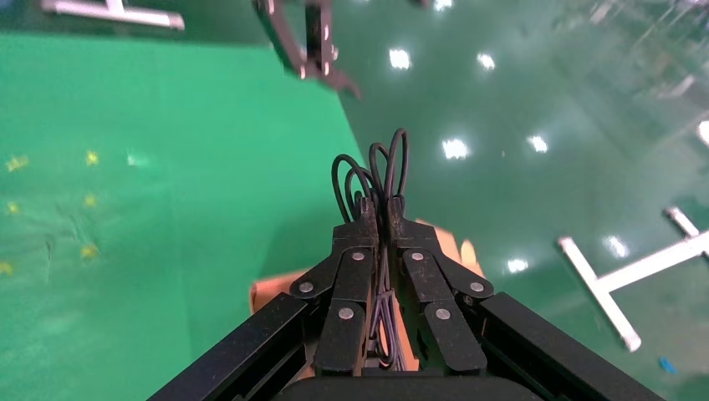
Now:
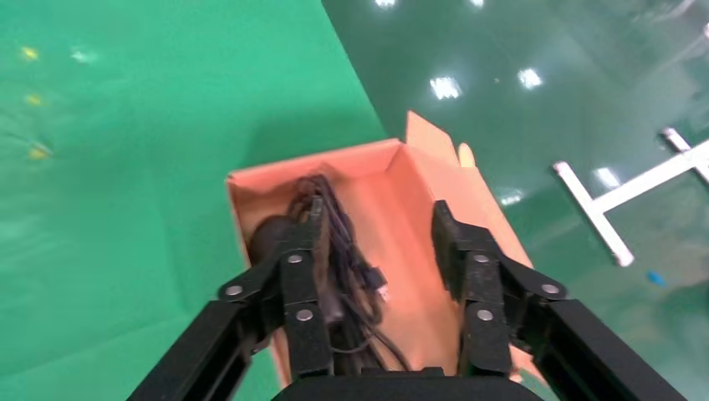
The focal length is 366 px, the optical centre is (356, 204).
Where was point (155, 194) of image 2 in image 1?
[187, 289]
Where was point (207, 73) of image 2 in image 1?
[238, 168]
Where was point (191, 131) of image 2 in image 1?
[221, 226]
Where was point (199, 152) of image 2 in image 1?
[228, 246]
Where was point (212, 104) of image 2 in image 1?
[241, 198]
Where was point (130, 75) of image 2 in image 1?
[170, 174]
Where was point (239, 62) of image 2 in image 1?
[266, 157]
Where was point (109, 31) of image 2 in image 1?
[155, 134]
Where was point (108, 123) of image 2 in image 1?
[150, 221]
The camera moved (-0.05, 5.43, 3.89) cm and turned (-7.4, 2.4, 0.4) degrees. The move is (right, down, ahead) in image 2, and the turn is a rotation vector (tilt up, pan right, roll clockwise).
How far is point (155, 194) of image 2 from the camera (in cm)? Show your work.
Same point in image 1: (187, 289)
Lens distortion: small
With the camera's turn undone = (187, 289) rotated by (7.4, -2.4, -0.4) degrees = (172, 243)
Shift in y = 243 - 194 = 49 px
Pixels from centre = 243 - 204 = 39 px
Depth = (focal length · move down - pixels from centre · move ahead) / shift = (366 · 5.43 - 39 · 3.89) / 49 = (1987.38 - 151.71) / 49 = 1835.67 / 49 = 37.5 cm
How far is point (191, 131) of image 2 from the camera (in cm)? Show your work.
Same point in image 1: (221, 226)
Lens distortion: small
With the camera's turn undone = (221, 226) rotated by (7.4, -2.4, -0.4) degrees = (203, 180)
Shift in y = 180 - 131 = 49 px
Pixels from centre = 180 - 204 = -24 px
Depth = (focal length · move down - pixels from centre · move ahead) / shift = (366 · 5.43 - (-24) · 3.89) / 49 = (1987.38 - (-93.36)) / 49 = 2080.74 / 49 = 42.5 cm
